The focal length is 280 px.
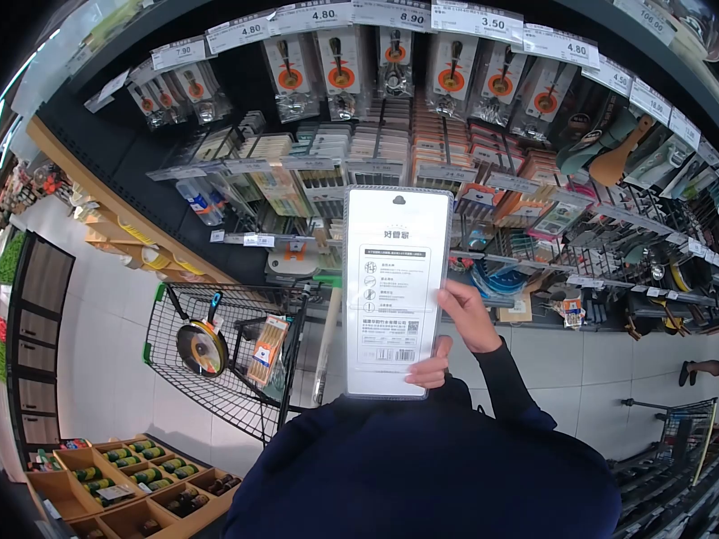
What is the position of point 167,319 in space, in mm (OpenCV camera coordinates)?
(-886, 217, 1031)

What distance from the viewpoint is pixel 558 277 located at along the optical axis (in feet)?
3.879

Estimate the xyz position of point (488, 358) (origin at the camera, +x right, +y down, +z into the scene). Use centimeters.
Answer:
(19.2, 13.3, 37.0)

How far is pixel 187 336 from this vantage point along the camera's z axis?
3.642 ft

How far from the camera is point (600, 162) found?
0.382 metres

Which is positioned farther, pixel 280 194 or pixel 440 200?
pixel 280 194

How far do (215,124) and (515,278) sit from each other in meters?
1.370

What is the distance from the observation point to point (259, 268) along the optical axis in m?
1.295

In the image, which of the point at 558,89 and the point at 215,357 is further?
the point at 215,357

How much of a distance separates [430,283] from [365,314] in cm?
9.5

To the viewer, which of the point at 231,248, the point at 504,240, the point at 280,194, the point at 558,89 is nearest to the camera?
the point at 558,89

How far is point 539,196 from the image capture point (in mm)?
564

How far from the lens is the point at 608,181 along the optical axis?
0.402m

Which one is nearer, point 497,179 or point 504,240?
point 497,179

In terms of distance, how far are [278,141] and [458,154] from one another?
1.301 ft

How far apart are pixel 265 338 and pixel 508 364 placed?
1058 millimetres

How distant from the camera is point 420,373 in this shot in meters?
0.367

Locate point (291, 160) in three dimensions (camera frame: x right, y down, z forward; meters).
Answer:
(-0.128, -0.202, 0.478)

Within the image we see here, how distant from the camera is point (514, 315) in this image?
1372mm

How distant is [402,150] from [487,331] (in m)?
0.391

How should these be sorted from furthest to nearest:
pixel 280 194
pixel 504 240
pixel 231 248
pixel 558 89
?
pixel 231 248 > pixel 504 240 > pixel 280 194 > pixel 558 89

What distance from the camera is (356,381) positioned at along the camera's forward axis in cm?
39.4

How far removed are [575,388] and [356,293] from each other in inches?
77.75
